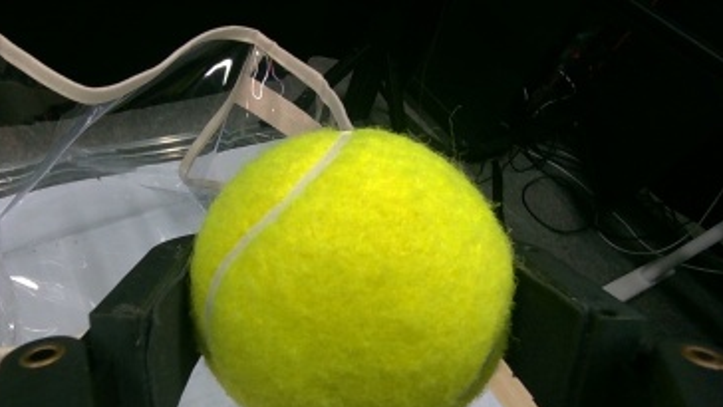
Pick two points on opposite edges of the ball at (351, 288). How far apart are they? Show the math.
Physical span ~ 5.8 cm
Edge pixels: (191, 288), (513, 288)
Apparent span = 513 - 191 = 322 px
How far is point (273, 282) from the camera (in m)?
0.069
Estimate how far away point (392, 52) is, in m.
1.387
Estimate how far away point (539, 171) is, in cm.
165.4
